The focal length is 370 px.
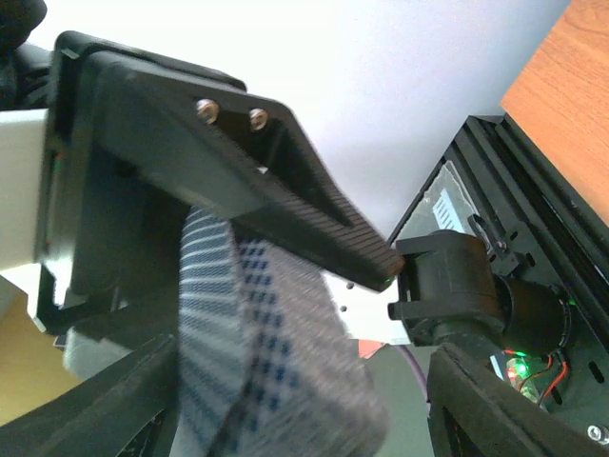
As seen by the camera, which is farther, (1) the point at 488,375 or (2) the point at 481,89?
(2) the point at 481,89

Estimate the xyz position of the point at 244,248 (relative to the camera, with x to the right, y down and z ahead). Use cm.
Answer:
(-1.4, 0.4, 8.3)

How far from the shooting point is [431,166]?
58.1cm

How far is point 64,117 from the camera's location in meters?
0.103

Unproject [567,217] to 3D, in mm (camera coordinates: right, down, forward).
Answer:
(244, -10, 343)

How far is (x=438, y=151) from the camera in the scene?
22.13 inches

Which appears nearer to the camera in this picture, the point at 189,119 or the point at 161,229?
the point at 189,119

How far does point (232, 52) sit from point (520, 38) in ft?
1.157

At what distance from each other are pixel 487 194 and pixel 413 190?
0.593ft

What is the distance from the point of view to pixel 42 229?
114mm

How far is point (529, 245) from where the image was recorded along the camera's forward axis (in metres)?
0.354

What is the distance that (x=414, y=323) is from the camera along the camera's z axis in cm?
26.2

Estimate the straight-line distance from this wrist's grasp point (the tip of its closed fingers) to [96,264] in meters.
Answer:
0.068

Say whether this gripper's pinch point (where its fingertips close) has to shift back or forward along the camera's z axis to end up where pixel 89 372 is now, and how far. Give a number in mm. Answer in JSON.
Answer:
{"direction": "forward", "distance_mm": 21}

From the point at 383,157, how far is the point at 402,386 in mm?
336

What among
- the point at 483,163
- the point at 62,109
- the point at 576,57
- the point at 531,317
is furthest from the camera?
the point at 483,163

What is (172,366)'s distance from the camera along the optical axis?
0.272ft

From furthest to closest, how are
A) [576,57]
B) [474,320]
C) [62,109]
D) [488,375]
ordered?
[576,57]
[474,320]
[62,109]
[488,375]

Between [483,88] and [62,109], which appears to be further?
[483,88]

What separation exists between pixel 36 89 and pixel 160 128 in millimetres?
85

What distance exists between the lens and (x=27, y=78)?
137mm

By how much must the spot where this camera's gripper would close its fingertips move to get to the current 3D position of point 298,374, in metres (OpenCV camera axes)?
(-0.002, -0.014, -0.045)

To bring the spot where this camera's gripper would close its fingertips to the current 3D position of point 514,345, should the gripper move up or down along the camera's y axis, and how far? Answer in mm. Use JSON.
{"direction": "down", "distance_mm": 59}

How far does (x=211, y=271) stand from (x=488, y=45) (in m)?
0.501

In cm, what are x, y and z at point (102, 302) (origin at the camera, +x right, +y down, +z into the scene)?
(-6.8, 2.5, 12.3)

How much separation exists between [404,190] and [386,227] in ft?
0.290

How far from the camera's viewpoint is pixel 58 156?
105mm
